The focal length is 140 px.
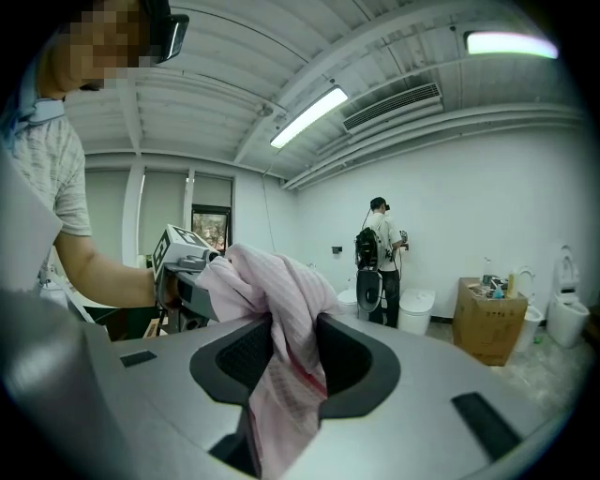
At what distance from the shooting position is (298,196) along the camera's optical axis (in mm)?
3309

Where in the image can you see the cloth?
[276, 310]

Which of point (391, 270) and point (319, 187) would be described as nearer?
point (391, 270)

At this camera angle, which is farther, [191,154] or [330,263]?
[330,263]

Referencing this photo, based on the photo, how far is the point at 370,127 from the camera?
1.442 metres

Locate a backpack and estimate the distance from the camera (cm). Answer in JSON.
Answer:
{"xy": [367, 246], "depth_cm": 134.0}

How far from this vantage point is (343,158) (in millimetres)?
1990

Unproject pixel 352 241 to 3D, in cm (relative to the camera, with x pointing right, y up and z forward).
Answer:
(96.1, 4.5, 234.6)

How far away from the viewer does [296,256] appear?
323.9cm

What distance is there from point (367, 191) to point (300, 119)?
1483 millimetres

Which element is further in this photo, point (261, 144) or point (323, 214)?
point (323, 214)

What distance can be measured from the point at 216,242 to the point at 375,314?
9.054 feet

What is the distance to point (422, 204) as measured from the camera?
4.895 feet

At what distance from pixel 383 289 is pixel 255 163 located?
292.9 cm

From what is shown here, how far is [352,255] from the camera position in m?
2.355

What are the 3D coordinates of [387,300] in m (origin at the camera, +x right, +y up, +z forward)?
(1.050, -0.652, 1.396)

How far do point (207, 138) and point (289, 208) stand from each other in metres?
2.109

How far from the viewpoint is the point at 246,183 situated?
2.565 m

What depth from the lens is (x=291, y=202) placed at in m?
3.219
